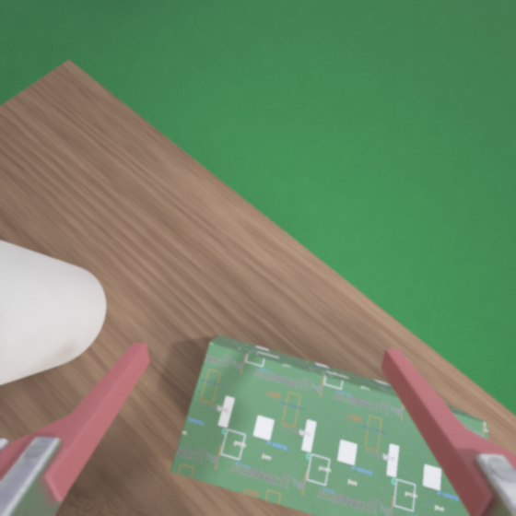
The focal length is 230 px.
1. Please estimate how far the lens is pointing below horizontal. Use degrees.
Approx. 76 deg.
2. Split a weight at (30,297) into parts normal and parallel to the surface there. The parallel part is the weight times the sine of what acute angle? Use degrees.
Approx. 88 deg.
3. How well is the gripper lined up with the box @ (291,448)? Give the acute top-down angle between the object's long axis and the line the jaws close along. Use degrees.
Approx. 14 deg.
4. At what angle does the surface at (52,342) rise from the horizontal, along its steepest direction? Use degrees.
Approx. 87 deg.
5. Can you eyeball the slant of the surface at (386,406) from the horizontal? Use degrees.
Approx. 0 deg.
